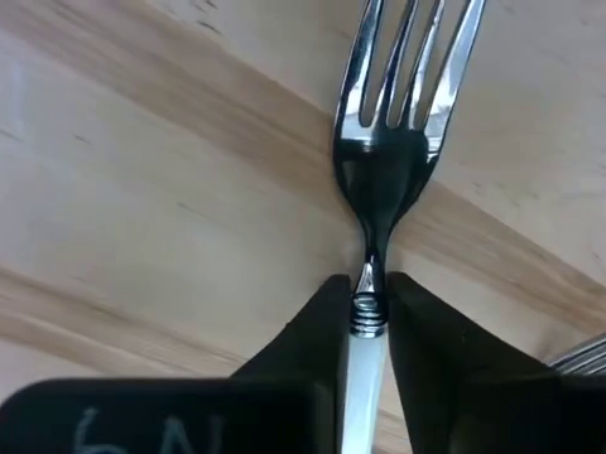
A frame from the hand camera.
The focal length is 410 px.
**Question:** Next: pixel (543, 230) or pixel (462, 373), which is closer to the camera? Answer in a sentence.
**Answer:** The closer one is pixel (462, 373).

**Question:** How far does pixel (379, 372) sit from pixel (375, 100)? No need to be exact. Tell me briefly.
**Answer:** About 75 mm, straight-line.

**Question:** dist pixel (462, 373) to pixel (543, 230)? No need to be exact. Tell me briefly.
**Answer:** Estimated: 57 mm.

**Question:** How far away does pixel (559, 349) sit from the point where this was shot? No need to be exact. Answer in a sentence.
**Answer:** It's roughly 115 mm from the lens.

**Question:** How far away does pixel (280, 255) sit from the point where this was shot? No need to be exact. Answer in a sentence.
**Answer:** Its depth is about 104 mm.

